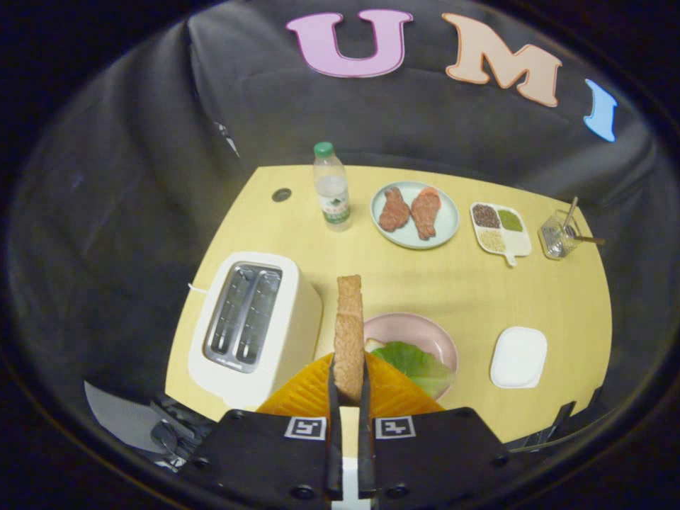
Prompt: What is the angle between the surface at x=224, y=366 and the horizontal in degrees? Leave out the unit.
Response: 15

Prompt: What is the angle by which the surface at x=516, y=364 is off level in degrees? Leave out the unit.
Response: 3

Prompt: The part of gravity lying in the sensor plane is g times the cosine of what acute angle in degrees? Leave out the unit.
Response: 59

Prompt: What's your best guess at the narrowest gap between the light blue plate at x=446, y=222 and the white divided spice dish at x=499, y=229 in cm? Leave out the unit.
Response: 4.4

